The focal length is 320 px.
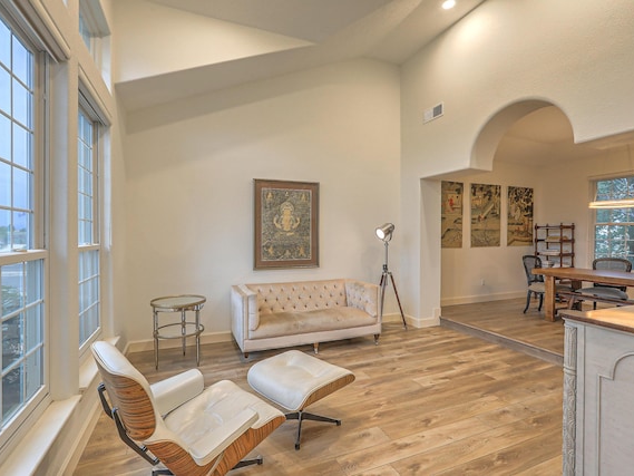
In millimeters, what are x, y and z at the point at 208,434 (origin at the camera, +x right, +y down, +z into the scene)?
(-520, 939, 1517)

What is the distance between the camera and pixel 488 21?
3.76m

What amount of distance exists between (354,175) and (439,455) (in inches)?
146

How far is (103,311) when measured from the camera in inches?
115

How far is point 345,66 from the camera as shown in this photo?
481 centimetres

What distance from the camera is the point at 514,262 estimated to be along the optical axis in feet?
22.5

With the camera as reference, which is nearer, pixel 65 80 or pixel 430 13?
pixel 65 80

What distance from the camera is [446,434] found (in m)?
2.27

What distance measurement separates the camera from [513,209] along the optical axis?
6.83 meters

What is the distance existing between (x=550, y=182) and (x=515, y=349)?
4.84 metres

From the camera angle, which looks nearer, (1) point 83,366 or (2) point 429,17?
(1) point 83,366

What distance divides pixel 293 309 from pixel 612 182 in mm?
6624

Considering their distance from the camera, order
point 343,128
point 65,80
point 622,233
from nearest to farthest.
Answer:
point 65,80
point 343,128
point 622,233

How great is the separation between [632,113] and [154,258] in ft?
15.8

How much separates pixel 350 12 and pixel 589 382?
3743 millimetres

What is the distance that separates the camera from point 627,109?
8.52 feet

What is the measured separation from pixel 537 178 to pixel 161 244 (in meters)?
7.64

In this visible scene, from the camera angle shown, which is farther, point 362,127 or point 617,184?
point 617,184

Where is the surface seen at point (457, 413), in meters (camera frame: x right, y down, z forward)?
(1.10, 1.38, 2.54)

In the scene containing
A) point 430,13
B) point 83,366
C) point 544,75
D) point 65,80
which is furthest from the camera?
point 430,13

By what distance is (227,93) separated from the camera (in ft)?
13.7

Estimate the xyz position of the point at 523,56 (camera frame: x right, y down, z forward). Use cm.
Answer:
(216, -191, 339)

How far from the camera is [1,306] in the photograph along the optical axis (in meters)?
1.39
